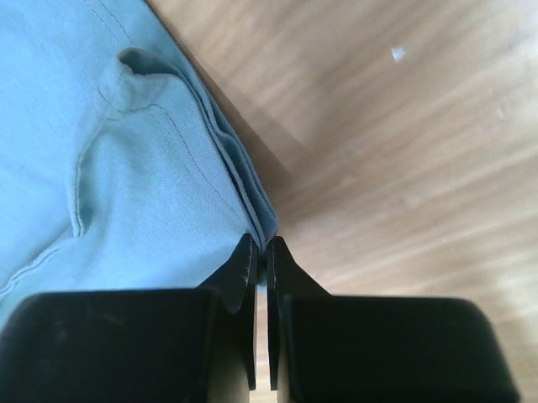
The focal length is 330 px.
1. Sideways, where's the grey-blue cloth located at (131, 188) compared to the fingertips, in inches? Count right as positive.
-2.8
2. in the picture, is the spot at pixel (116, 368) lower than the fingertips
Yep
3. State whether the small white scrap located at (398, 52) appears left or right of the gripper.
right
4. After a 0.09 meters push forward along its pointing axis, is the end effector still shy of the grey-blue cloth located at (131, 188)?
Nope
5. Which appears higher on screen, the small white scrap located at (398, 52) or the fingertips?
The small white scrap located at (398, 52)
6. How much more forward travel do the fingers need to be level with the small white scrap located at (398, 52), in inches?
1.0
